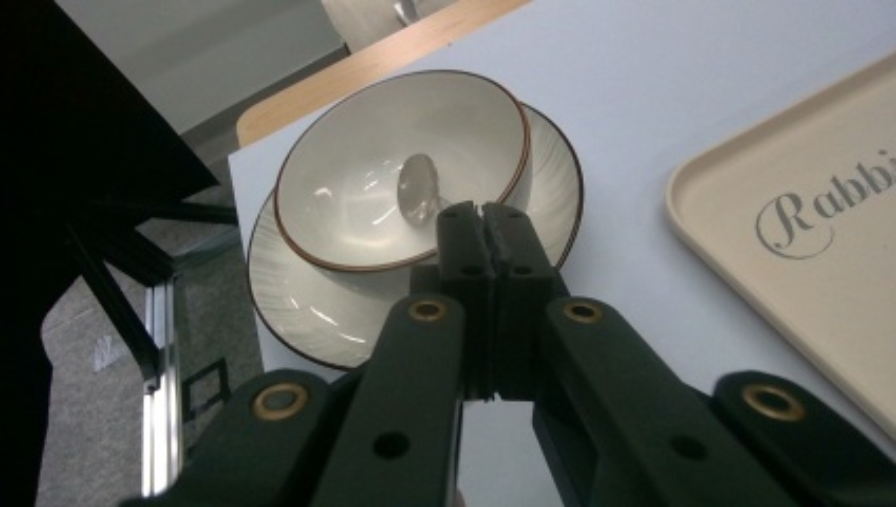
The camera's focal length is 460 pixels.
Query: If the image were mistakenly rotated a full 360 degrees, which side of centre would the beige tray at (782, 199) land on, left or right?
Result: right
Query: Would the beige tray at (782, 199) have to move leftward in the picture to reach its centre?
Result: yes
